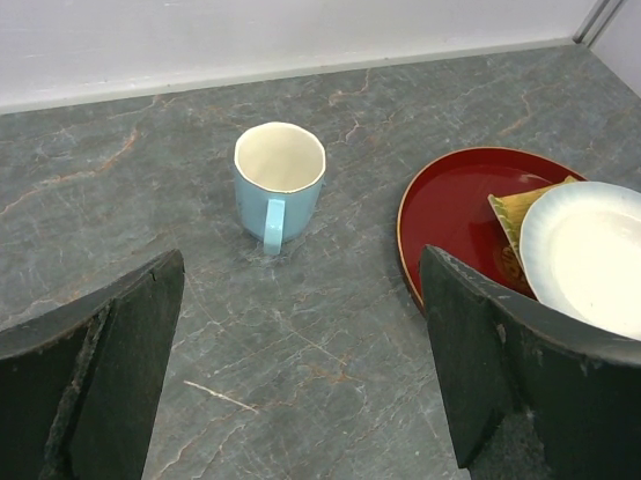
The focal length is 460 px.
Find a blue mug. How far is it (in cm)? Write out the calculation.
Location: (279, 156)
Edge pixels: (235, 189), (319, 189)
Size in the image = 319 - 235 = 84 px
Real size: about 7.6 cm
Depth = focal length * real size / size in the image = 460 * 7.6 / 84 = 41.6 cm
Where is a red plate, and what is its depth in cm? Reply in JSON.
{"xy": [446, 213], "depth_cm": 52.7}
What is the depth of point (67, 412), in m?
0.076
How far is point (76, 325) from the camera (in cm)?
8.5
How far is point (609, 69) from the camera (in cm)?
75.2
